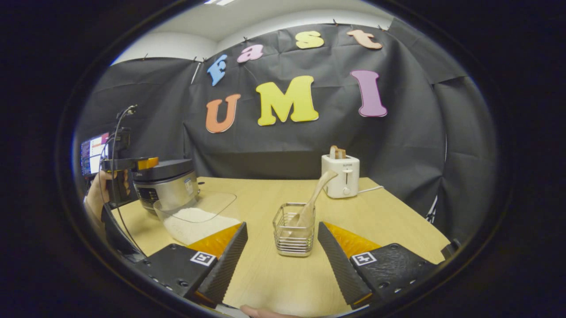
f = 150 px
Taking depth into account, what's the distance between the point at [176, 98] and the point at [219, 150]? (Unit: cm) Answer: 72.8 cm
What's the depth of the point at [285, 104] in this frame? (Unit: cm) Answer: 74.3 cm
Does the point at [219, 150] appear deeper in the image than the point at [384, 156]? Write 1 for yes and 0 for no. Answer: 1
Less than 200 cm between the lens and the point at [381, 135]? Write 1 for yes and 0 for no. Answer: 1
